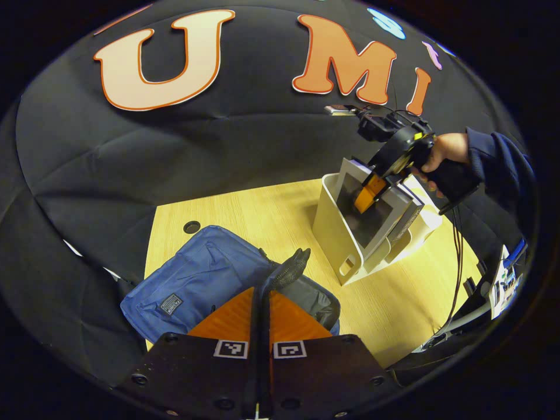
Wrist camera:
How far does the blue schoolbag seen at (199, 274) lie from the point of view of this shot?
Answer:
around 30.6 centimetres
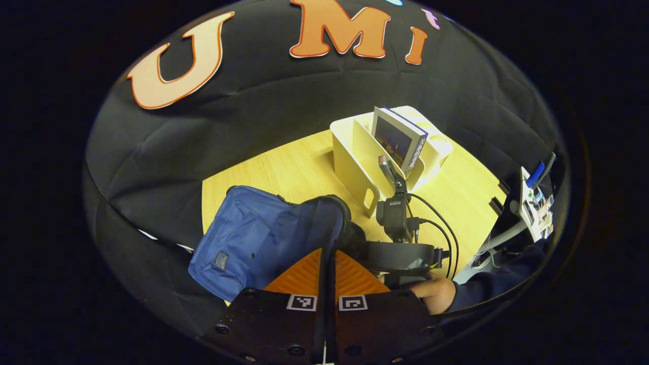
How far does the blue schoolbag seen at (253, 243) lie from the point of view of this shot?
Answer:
around 30.0 centimetres
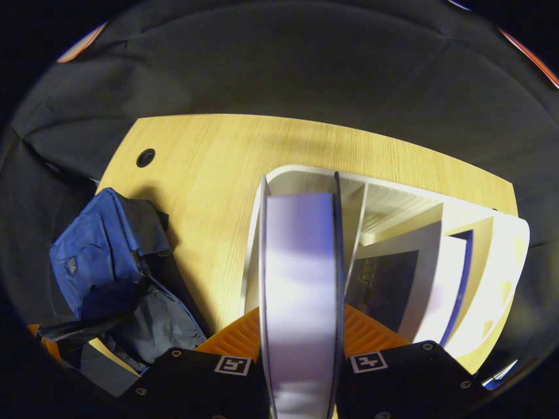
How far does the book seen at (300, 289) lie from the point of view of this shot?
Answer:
around 10.0 centimetres
